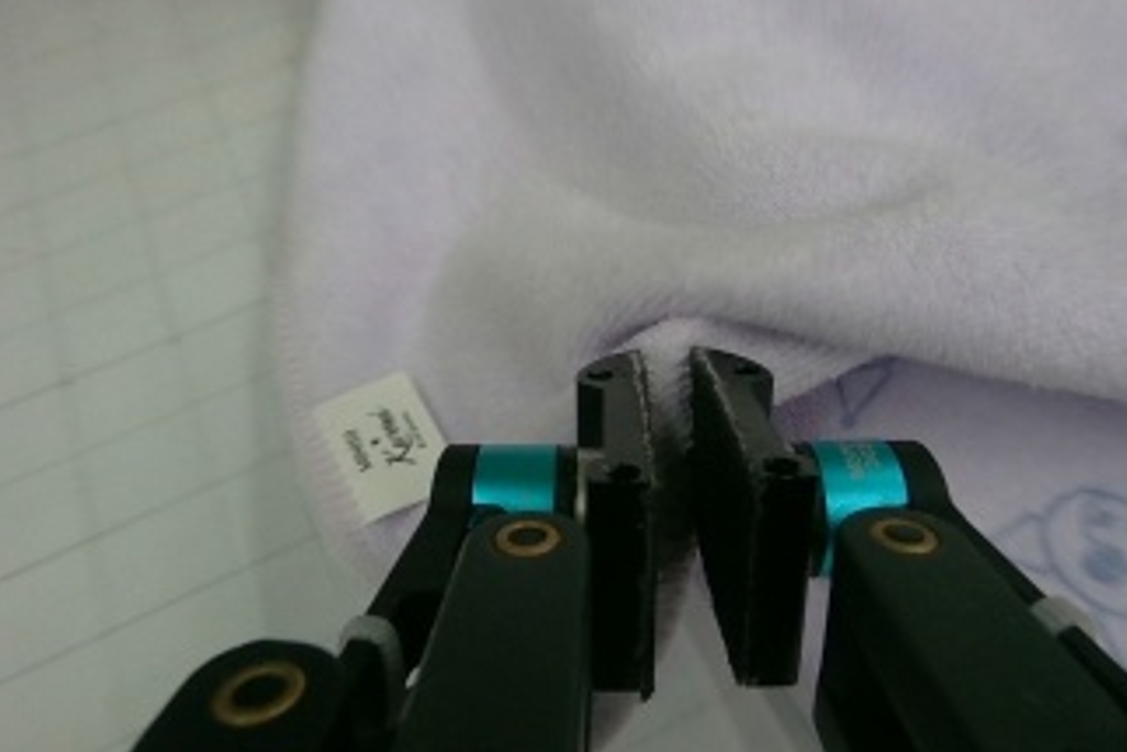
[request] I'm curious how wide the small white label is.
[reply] ~17 millimetres
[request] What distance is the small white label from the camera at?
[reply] ~134 millimetres
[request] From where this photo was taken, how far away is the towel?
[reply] ~162 millimetres
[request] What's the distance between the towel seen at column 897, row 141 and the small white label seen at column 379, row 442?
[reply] ~123 millimetres
